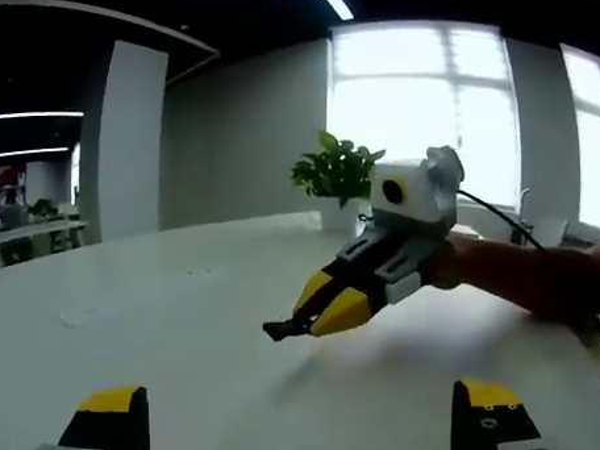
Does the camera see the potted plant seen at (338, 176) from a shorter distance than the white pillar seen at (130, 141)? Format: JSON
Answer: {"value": true}
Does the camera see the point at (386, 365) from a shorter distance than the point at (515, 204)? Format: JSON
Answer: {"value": true}
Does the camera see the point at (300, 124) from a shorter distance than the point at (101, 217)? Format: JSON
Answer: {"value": false}
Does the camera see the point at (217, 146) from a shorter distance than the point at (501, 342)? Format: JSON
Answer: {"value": false}
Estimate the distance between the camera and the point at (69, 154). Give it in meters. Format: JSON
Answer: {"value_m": 3.8}
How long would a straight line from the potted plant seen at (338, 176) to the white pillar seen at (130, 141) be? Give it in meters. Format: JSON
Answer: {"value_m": 2.1}
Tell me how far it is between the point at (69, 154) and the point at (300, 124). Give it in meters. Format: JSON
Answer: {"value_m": 4.6}
